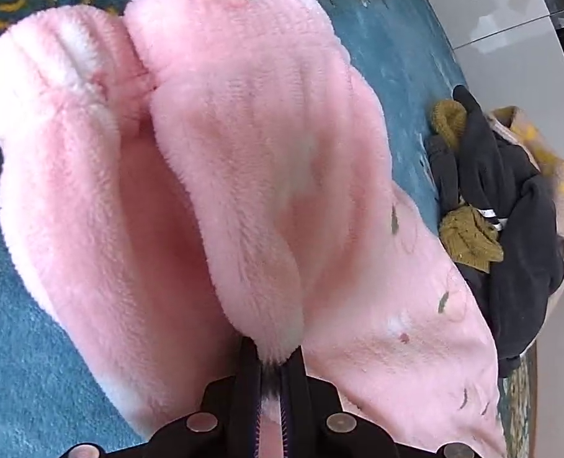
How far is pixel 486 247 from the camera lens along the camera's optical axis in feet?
1.330

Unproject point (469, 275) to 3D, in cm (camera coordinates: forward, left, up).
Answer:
(44.4, -24.0, -5.8)

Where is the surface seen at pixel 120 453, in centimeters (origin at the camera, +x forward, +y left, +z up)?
(6.4, 3.3, -4.7)

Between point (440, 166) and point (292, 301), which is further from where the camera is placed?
point (440, 166)

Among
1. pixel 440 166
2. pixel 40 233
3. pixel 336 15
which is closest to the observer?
pixel 40 233

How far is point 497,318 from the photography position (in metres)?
0.407

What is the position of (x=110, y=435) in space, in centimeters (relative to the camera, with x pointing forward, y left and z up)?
(9.6, 5.2, -6.3)

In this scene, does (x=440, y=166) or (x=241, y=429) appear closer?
(x=241, y=429)

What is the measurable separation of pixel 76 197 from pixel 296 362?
7.2 cm

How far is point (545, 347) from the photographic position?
86.49 inches

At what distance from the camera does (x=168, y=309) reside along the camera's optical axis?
10.1 centimetres

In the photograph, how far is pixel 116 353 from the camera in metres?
0.083

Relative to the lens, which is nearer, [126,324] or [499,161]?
[126,324]

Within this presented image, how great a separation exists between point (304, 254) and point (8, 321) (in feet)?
0.352

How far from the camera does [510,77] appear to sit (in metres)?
1.549

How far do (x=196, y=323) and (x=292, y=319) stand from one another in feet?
0.100

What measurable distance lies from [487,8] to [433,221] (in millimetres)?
1622

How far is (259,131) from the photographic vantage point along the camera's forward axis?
0.124 metres

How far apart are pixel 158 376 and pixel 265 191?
0.210 ft

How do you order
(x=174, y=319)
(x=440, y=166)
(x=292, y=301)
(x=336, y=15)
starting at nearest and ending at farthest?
(x=174, y=319), (x=292, y=301), (x=336, y=15), (x=440, y=166)

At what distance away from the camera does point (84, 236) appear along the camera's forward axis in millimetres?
77

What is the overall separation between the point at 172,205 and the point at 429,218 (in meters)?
0.368

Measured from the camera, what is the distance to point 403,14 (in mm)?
738
